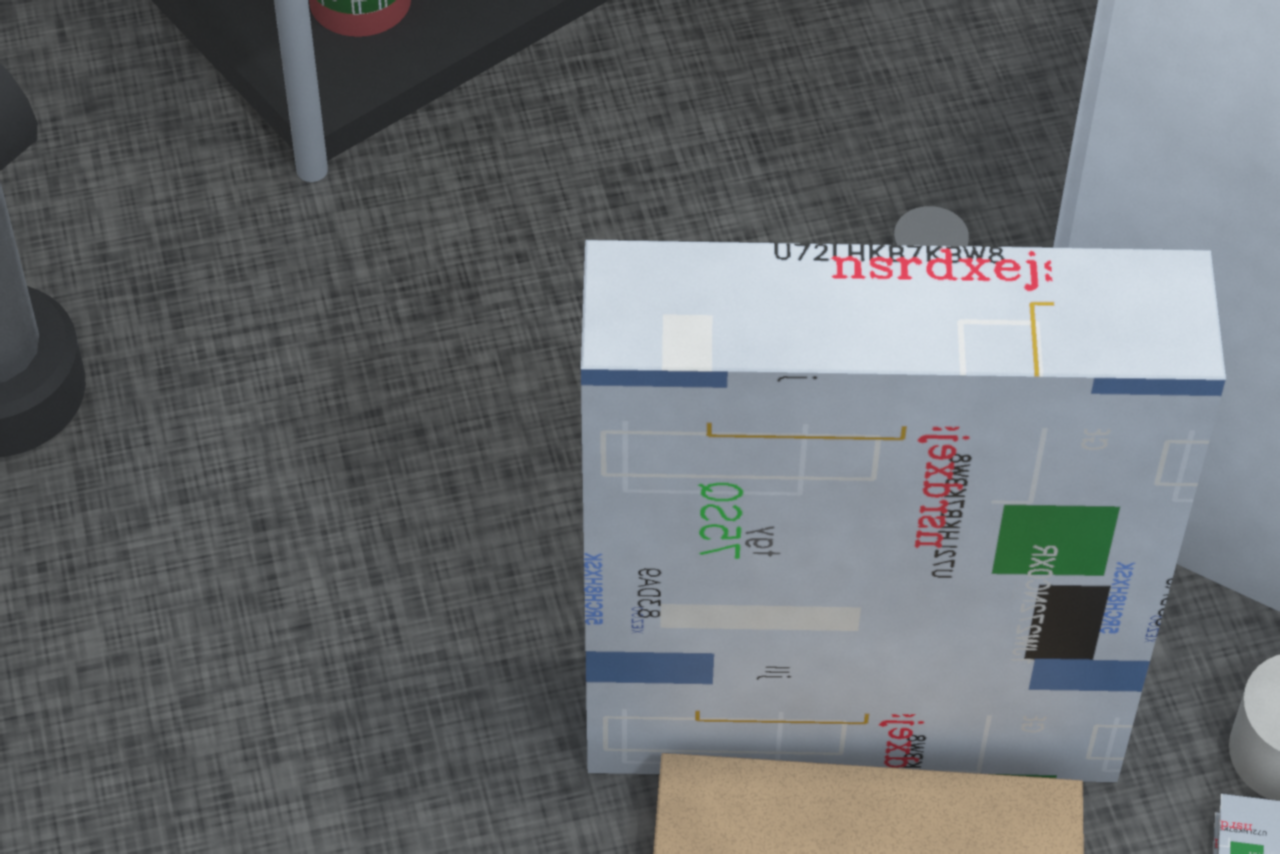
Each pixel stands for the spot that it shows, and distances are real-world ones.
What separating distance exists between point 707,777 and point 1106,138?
0.953ft

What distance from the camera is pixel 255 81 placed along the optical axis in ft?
4.648

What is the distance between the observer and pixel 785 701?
3.860ft

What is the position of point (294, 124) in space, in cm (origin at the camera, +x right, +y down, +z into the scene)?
(-15.5, -13.5, 137.4)

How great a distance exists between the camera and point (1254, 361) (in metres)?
1.163

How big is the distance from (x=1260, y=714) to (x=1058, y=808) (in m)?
0.090

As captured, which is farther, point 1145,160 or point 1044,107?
point 1044,107

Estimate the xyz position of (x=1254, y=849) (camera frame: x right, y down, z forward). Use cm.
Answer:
(23.8, 16.4, 118.9)

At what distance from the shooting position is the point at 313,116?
1.370 metres

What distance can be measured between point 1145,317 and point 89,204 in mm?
567

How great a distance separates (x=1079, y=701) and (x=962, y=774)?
5.6cm

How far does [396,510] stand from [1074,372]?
38.6 cm

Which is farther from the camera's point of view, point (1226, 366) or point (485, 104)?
point (485, 104)

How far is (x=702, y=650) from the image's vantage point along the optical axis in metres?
1.147

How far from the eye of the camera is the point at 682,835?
1.177 metres

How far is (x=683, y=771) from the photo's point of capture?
46.97 inches

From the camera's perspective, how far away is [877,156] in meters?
1.415

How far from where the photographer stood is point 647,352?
3.309ft

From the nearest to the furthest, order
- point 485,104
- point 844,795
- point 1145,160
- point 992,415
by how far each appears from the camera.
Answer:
point 992,415 → point 1145,160 → point 844,795 → point 485,104

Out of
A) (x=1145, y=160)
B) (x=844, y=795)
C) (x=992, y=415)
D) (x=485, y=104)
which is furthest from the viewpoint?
(x=485, y=104)

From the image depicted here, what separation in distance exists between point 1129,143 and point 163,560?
443mm

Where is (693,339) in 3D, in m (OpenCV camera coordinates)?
(0.018, -0.029, 1.012)

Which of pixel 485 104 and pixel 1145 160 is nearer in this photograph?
pixel 1145 160
